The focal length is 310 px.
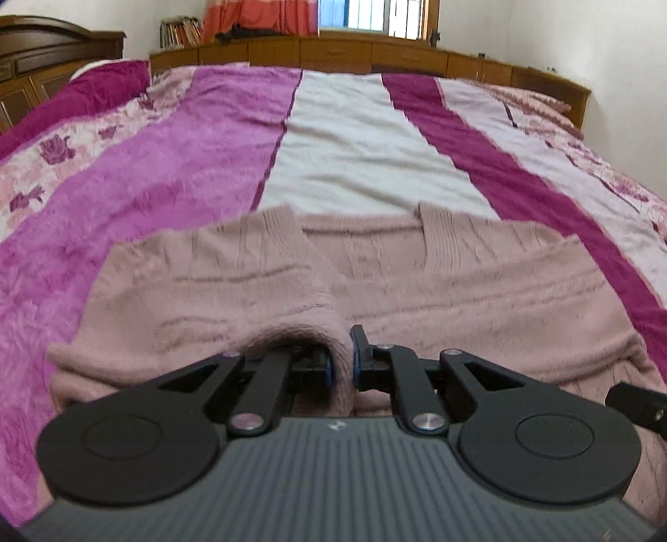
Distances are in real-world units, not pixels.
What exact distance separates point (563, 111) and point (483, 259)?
47.22 inches

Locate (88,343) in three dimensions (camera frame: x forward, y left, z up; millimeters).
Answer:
(149, 165, -58)

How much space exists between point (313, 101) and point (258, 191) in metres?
0.51

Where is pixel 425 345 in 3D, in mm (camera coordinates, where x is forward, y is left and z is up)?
(174, -52, -53)

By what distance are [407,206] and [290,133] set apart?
0.35 meters

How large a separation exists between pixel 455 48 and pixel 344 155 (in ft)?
9.05

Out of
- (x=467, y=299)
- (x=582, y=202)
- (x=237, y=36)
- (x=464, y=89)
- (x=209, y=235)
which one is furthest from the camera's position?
(x=237, y=36)

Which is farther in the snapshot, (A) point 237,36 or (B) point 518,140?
(A) point 237,36

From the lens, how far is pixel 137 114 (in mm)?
839

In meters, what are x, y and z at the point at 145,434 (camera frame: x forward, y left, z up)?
(0.048, 0.041, -0.038)

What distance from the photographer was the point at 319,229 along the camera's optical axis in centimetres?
29.2

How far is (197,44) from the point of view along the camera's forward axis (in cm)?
183.3

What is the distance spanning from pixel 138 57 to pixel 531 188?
253.6 cm

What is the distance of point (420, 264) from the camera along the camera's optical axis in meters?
0.26

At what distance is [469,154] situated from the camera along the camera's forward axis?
0.52 metres

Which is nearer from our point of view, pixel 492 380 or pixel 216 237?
pixel 492 380

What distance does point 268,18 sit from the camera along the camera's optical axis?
5.981 feet

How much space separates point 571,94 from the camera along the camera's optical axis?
1530 millimetres

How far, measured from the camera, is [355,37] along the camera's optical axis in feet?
6.39

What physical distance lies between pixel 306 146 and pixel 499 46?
3.01 meters

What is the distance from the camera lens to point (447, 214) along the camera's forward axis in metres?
0.31

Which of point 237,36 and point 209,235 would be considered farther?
point 237,36

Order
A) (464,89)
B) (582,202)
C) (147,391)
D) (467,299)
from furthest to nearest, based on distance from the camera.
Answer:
1. (464,89)
2. (582,202)
3. (467,299)
4. (147,391)
